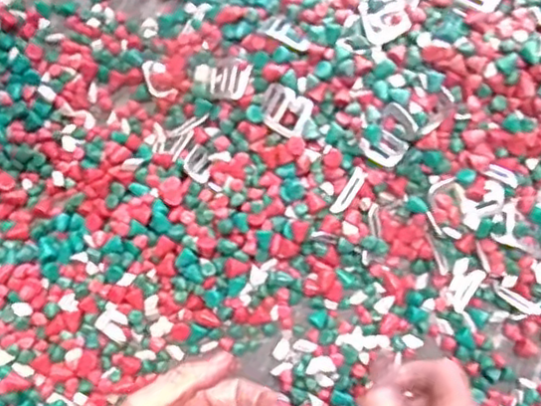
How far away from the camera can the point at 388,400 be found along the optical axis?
33.6 centimetres

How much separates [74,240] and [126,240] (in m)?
0.050

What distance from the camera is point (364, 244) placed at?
1.643ft

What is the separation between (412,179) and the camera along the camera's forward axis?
50.2cm

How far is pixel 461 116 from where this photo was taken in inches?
19.54

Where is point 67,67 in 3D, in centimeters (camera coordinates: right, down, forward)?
(-17.9, -12.0, 58.8)

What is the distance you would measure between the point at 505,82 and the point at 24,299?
1.319 feet

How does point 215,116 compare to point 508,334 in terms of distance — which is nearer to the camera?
point 508,334

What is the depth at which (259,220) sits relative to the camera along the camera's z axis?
50.6cm

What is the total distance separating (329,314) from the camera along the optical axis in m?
0.504

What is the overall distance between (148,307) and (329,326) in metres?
0.141

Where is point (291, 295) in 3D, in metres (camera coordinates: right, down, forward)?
(0.017, 0.071, 0.503)

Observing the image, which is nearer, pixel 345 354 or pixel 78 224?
pixel 345 354

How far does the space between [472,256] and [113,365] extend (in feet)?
0.947

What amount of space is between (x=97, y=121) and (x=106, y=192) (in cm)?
7.4

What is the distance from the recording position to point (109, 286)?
20.14 inches

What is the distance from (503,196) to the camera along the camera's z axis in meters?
0.485

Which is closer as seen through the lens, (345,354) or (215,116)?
(345,354)

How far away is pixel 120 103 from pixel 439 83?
273 mm

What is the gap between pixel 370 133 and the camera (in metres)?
0.501

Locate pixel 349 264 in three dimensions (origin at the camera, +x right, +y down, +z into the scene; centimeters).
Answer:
(6.2, 4.8, 50.7)
